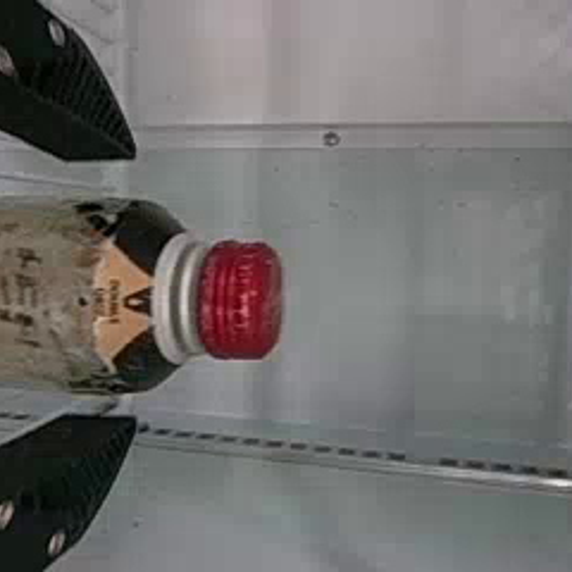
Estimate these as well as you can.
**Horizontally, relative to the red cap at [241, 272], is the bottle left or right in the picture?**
left

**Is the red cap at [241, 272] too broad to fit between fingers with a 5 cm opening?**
No.

